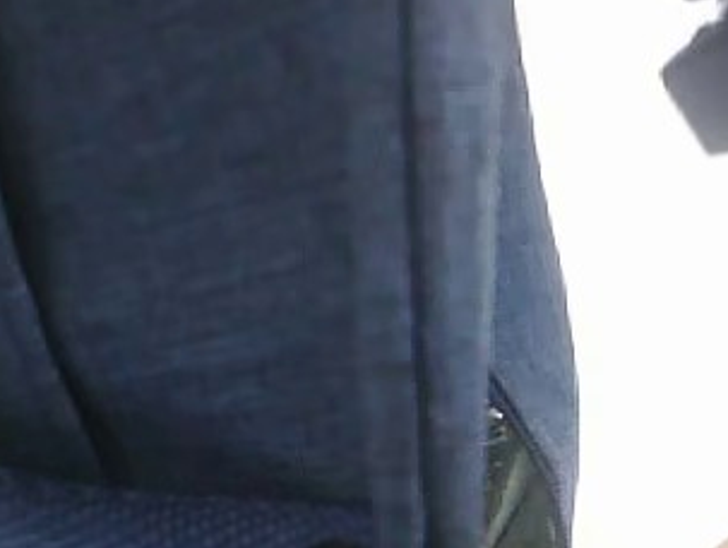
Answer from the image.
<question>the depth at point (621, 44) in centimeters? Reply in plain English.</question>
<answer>Estimated at 36.9 centimetres.</answer>
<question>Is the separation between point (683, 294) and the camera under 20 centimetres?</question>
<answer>no</answer>
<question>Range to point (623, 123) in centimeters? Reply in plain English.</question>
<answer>37.0 centimetres, roughly.</answer>
